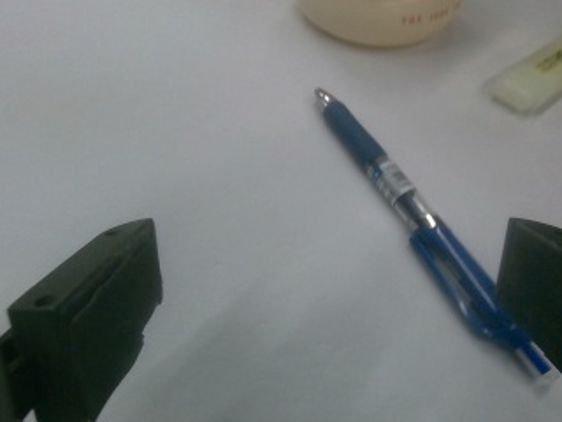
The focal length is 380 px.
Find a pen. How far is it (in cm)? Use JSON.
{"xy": [464, 280], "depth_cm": 13.1}
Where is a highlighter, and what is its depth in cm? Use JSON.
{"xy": [541, 76], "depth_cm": 19.2}
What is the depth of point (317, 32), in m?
0.235
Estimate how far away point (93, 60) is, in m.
0.211
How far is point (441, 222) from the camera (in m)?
0.143
